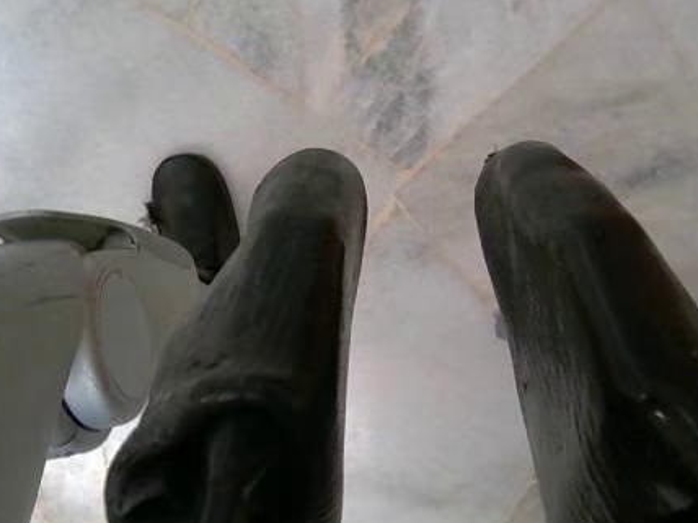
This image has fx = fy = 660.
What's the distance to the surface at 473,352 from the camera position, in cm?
66.1 cm.
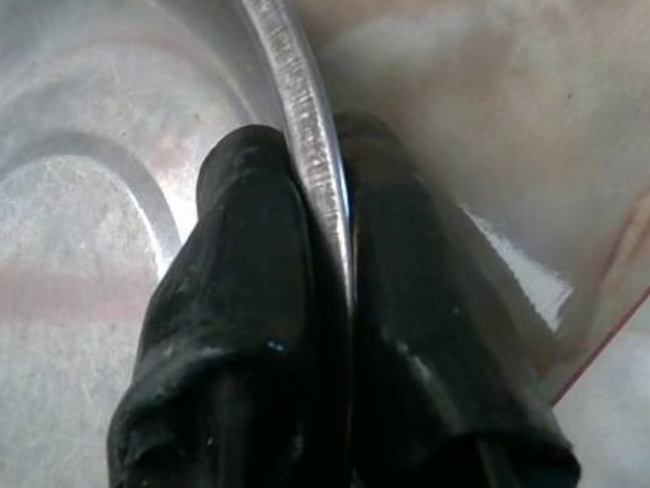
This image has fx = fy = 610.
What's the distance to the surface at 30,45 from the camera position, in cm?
14.8 cm.
